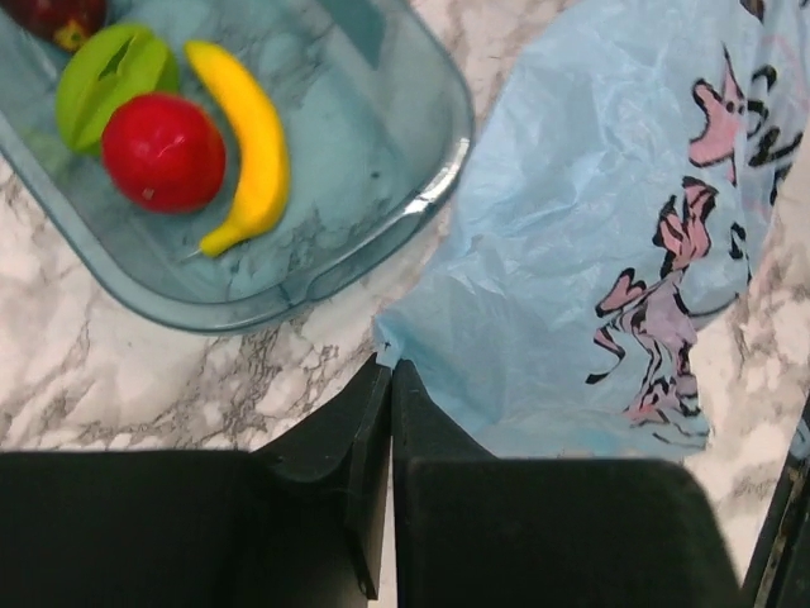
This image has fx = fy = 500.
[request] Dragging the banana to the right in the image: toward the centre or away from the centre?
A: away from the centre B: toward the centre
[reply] B: toward the centre
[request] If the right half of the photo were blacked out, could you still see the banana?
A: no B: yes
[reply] B: yes
